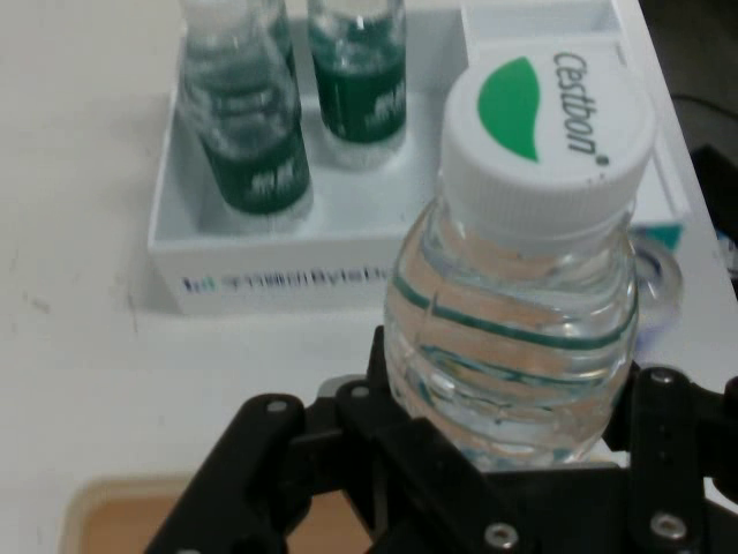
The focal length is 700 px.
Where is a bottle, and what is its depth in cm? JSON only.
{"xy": [358, 35], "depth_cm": 40.1}
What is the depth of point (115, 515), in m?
0.379
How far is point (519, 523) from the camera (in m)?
0.094
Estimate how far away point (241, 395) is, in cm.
41.8
